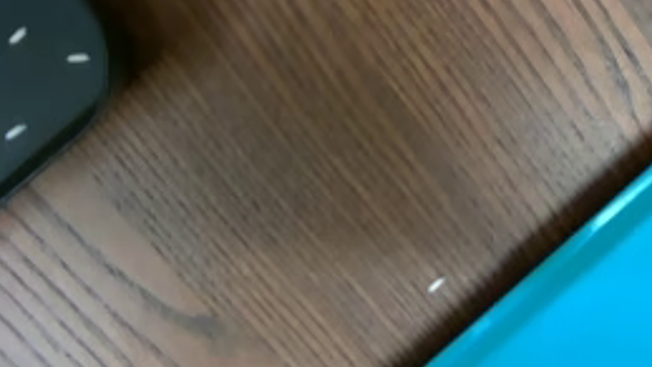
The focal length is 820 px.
Between the spot at pixel 197,325 and the black tray near 18,71, how far is it?
(A) 3.6 inches (B) 1.8 inches (C) 0.4 inches (D) 0.9 inches
Answer: (A) 3.6 inches
What's the distance from my viewpoint to the black tray near 18,71?
(A) 10.2 inches (B) 5.4 inches
Answer: (A) 10.2 inches
How far does the camera sit from the spot at pixel 79,340?
(A) 11.0 inches (B) 7.5 inches (C) 5.1 inches (D) 16.2 inches
Answer: (A) 11.0 inches
Tell me the distance between the spot at pixel 610,267 and the spot at pixel 283,6.
(A) 2.7 inches (B) 5.1 inches (C) 9.4 inches
Answer: (B) 5.1 inches
